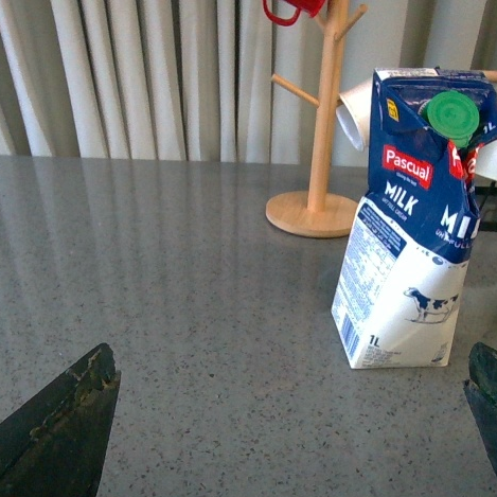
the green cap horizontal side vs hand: right
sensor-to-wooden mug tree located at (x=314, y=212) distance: 21in
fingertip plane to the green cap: 7in
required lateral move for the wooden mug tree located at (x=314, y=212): right
